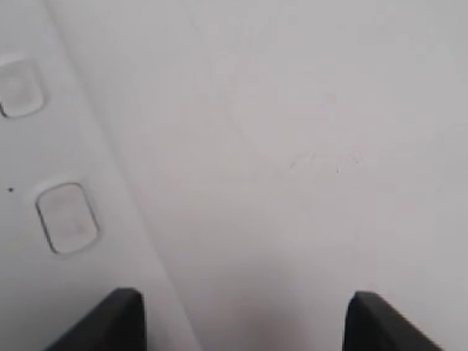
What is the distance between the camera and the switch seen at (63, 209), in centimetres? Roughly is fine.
14 cm.
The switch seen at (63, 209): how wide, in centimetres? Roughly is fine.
1 cm.
